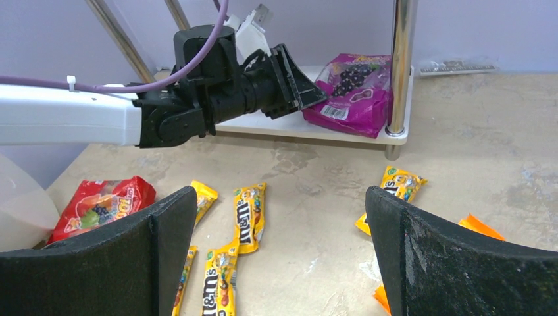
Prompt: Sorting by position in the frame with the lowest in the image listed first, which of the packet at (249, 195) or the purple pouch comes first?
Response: the packet

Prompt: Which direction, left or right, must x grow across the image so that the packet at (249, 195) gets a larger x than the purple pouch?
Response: left

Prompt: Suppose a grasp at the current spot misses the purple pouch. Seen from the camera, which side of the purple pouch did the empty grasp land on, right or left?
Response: left

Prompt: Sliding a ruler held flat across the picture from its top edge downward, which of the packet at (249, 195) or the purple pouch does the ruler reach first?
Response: the purple pouch

